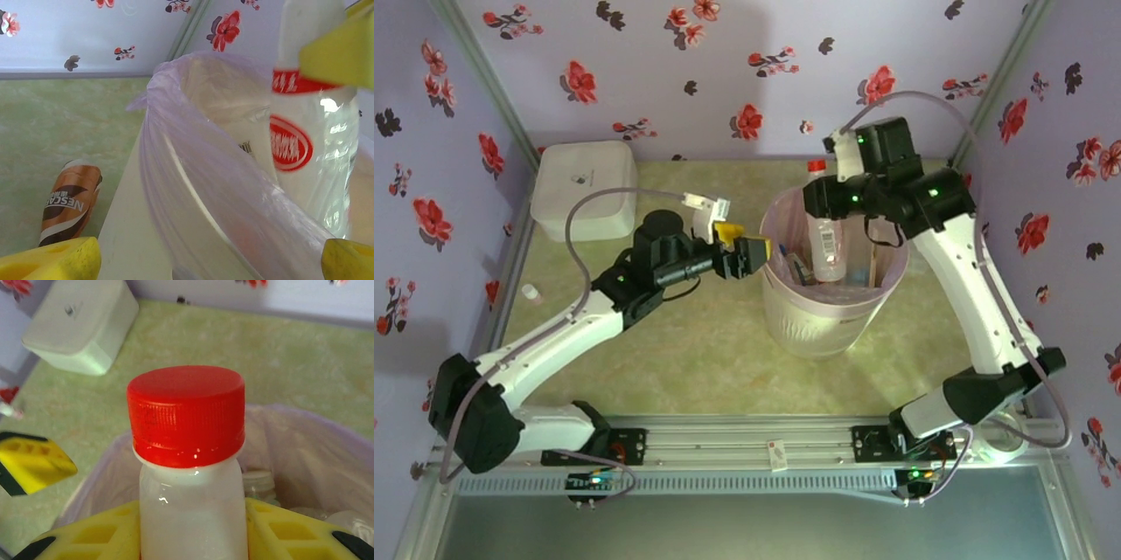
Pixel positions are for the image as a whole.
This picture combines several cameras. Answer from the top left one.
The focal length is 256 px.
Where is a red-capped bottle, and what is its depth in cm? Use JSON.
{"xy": [312, 142], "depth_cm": 15.8}
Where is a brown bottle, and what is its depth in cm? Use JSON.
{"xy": [68, 200], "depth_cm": 32.4}
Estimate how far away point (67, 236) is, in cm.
31.2
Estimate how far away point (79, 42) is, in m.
0.553
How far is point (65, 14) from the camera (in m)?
0.487
